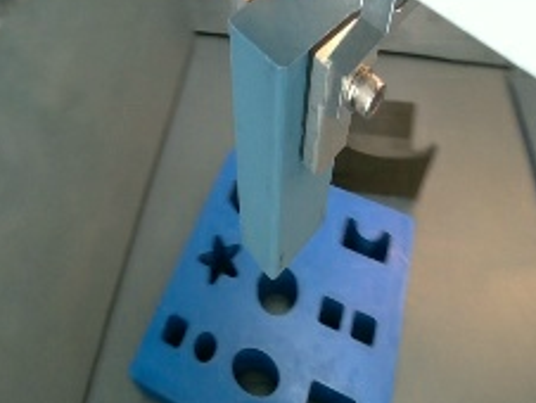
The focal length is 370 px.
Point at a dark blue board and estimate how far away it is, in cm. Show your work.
Pixel: (295, 370)
Edges: (172, 279), (394, 368)
Size in the image = √((394 − 172)² + (368 − 279)²) = 239 px
Actual size ≈ 22.4 cm
Depth = focal length × actual size / size in the image = 370 × 22.4 / 239 = 34.7 cm
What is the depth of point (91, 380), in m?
0.382
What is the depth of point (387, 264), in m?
0.388
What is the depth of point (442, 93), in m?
0.581
